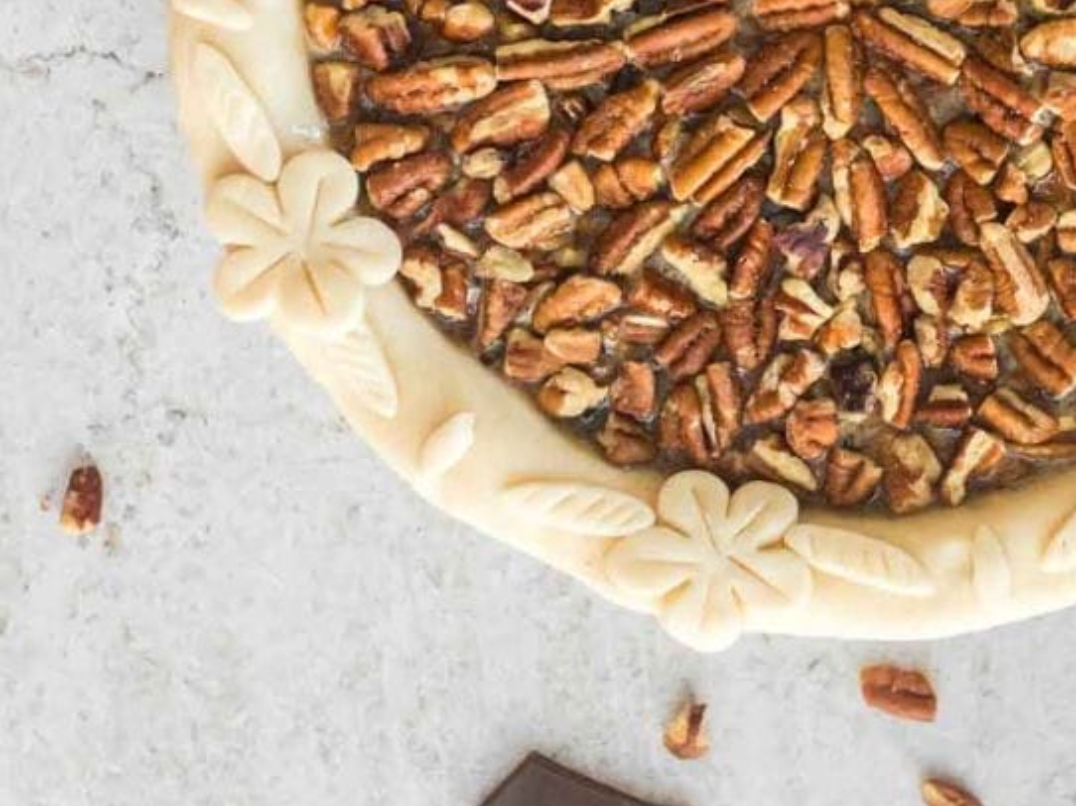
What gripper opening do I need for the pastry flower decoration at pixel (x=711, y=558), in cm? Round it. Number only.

4

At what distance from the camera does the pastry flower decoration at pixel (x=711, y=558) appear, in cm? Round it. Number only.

63

